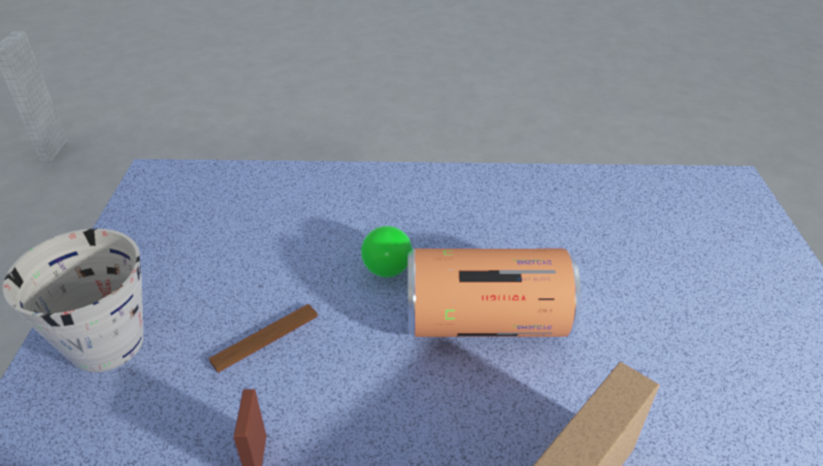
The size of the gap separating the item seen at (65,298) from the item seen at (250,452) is 4 in.
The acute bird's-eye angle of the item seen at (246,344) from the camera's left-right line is 40°.
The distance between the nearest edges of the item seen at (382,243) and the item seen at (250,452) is 6 in.
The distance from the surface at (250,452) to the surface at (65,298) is 8 in.
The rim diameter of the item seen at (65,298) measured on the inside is 3 in.
